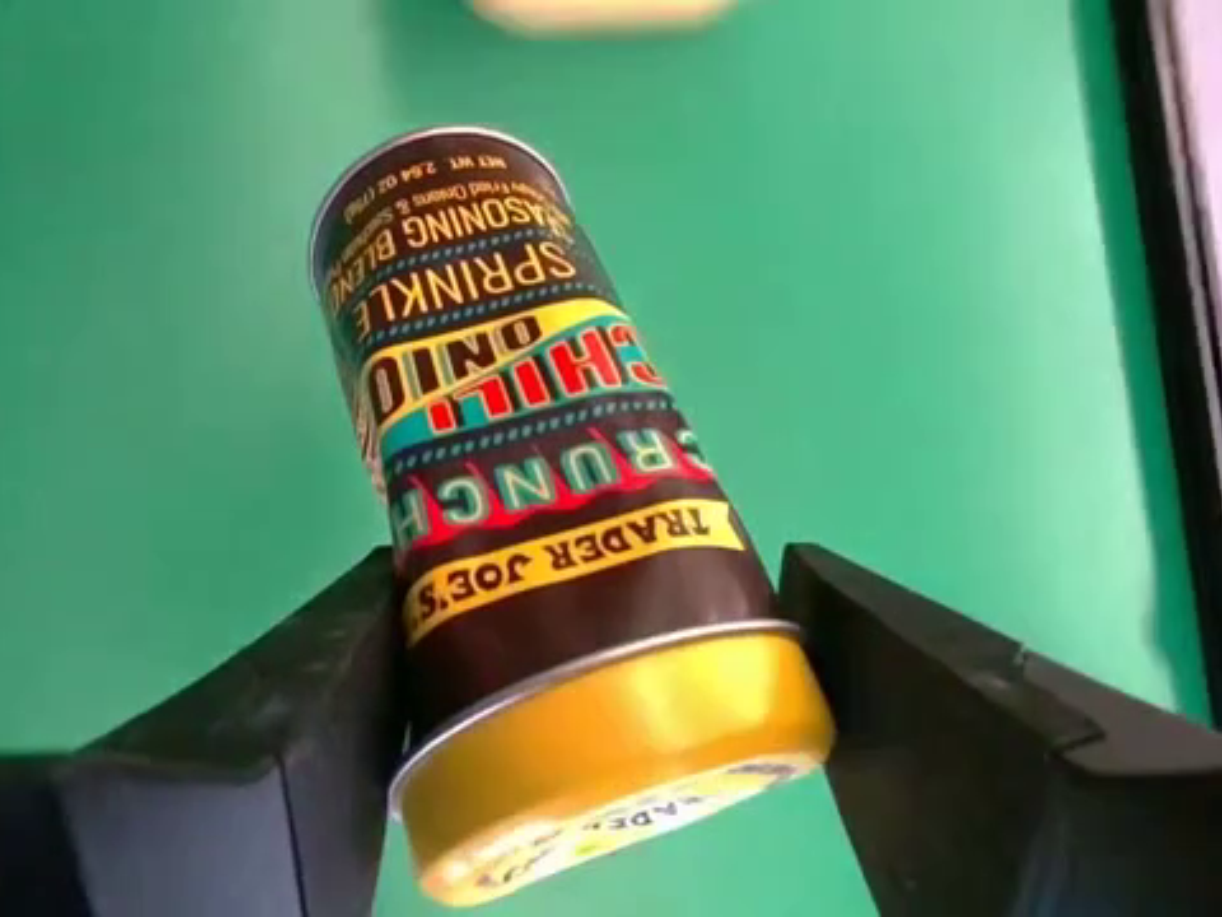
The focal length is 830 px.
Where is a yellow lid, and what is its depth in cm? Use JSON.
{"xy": [658, 737], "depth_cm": 7.8}
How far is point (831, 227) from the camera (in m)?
0.330
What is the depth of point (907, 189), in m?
0.344
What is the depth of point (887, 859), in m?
0.081
